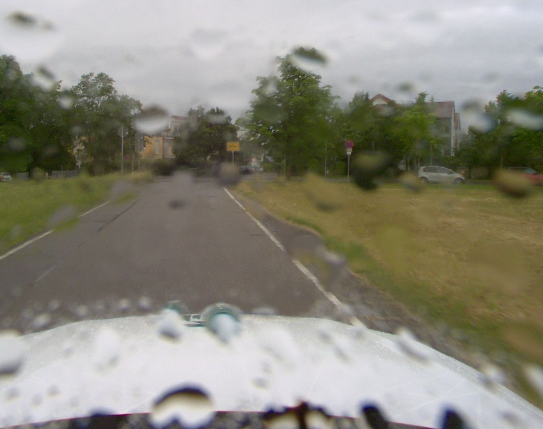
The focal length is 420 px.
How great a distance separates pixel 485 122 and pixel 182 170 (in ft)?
99.7

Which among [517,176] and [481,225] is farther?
[517,176]

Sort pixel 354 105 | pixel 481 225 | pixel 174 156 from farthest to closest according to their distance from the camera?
1. pixel 174 156
2. pixel 354 105
3. pixel 481 225

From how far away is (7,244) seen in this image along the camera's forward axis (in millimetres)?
7410

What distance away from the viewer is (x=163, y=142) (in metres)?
60.4

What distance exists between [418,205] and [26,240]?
11.0 meters

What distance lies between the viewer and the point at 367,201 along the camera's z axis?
14.3 metres

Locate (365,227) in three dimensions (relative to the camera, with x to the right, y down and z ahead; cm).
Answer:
(185, 22, 940)

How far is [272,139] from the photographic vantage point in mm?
30040

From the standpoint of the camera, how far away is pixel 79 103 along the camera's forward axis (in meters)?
33.1

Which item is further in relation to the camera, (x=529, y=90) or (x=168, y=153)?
(x=168, y=153)

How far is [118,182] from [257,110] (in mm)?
16711

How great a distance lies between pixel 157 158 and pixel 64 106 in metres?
20.7

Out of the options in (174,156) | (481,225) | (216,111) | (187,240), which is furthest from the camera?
(174,156)

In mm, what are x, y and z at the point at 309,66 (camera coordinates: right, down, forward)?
(2661, -10547, 30405)

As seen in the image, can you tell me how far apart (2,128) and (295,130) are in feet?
71.4

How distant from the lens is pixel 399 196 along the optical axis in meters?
18.3

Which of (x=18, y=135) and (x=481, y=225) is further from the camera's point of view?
(x=18, y=135)

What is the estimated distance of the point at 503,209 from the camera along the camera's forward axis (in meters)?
14.4

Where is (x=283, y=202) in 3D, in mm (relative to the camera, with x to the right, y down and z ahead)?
(292, -398, 14042)

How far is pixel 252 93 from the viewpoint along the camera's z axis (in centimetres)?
3295

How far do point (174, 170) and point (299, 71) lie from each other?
93.7 feet

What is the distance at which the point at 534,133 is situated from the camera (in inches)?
1240
